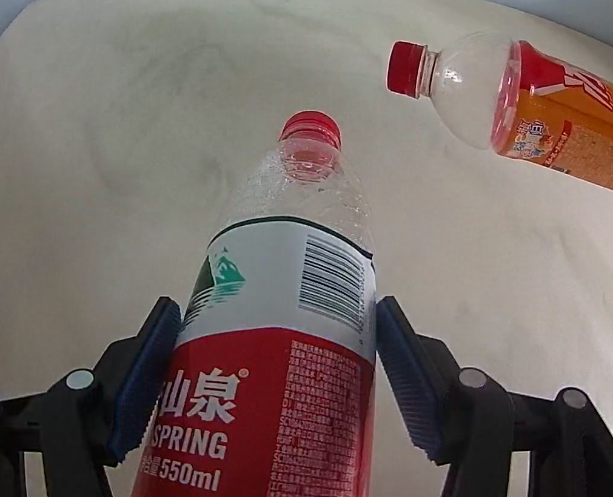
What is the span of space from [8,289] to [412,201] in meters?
0.299

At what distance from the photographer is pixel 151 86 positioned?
28.6 centimetres

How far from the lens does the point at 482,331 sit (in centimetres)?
22.3

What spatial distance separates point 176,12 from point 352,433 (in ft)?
1.408

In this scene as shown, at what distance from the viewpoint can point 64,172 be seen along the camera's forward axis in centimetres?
24.4

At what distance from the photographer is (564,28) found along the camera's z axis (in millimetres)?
429

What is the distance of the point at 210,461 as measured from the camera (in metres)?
0.069

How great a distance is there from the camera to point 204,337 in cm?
9.0

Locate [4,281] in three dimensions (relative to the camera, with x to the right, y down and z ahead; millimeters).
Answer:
(-216, 29, 204)

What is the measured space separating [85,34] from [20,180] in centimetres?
20.9

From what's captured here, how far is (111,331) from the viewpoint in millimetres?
202

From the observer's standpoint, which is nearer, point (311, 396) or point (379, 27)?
point (311, 396)

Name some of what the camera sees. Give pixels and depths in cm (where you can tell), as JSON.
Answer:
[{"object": "pale round table", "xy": [93, 155], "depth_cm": 25.2}, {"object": "tea bottle", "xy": [554, 118]}, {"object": "empty clear water bottle", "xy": [275, 359]}]

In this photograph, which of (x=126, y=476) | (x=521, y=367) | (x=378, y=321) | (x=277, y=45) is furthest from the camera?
(x=277, y=45)

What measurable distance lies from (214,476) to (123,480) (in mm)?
158

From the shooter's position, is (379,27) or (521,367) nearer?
(521,367)

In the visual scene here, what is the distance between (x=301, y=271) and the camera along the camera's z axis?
99mm

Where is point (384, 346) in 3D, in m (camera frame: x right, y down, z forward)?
(0.023, 0.029, 0.107)
